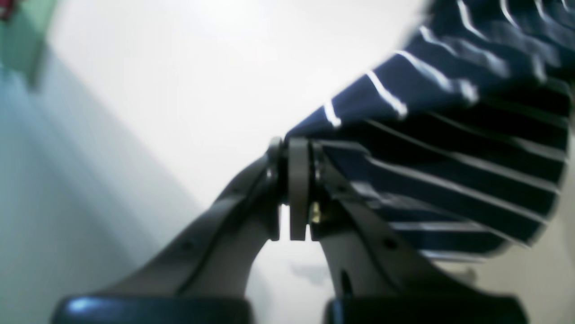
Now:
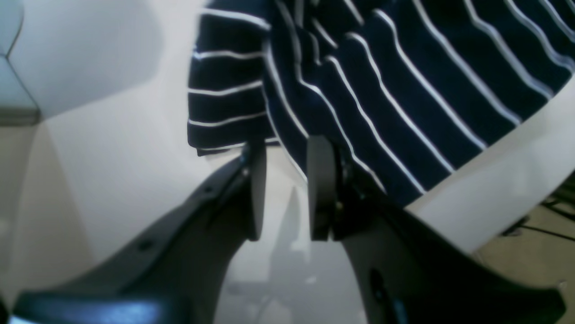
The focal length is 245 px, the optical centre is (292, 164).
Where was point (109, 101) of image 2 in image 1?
out of view
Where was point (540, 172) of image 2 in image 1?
out of view
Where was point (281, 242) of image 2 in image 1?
out of view
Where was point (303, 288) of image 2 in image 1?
out of view
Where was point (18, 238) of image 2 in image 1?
out of view
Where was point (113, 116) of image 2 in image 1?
out of view
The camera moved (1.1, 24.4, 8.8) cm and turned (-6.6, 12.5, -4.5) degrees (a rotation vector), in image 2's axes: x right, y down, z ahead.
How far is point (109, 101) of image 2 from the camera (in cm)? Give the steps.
Same point in image 1: out of view, so can't triangulate
Depth ≈ 24.6 cm
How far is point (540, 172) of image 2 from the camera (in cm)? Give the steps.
Same point in image 1: out of view, so can't triangulate
Depth ≈ 18.6 cm
